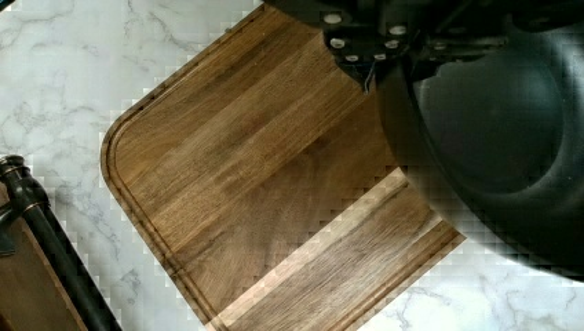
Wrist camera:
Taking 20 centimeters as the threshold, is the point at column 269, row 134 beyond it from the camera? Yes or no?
Yes.
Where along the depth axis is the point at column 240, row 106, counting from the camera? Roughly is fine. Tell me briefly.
Approximately 44 centimeters.
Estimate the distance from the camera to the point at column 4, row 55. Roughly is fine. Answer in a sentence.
It's about 48 centimeters away.
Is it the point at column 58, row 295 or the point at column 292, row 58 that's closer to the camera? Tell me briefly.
the point at column 58, row 295
